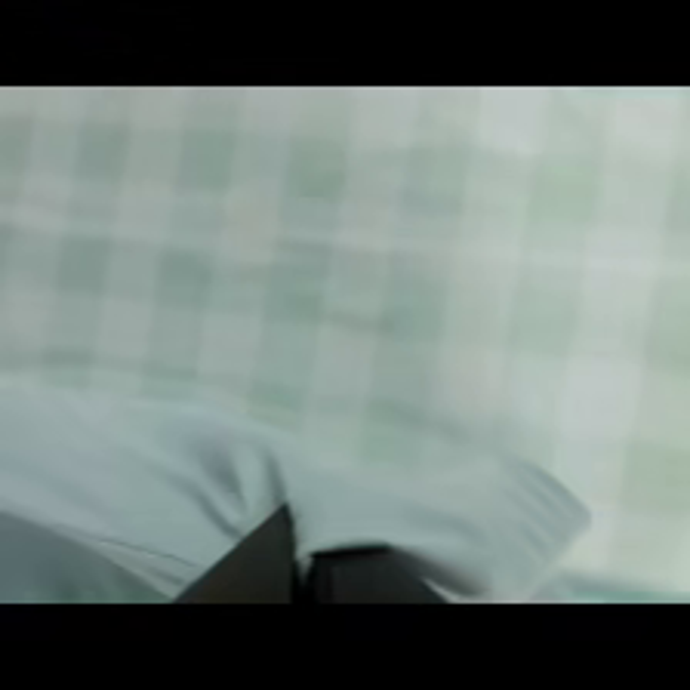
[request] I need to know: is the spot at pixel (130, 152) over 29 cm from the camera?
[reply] yes
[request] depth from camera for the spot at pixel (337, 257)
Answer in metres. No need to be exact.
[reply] Somewhere near 0.47 m.
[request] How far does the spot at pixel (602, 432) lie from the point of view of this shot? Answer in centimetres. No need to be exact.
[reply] Roughly 43 cm from the viewpoint.
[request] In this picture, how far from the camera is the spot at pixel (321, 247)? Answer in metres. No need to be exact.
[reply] Roughly 0.47 m from the viewpoint.
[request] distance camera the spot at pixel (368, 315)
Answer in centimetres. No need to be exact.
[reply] Roughly 47 cm from the viewpoint.
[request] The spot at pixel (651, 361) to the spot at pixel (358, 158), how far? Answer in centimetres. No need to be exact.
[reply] 22 cm
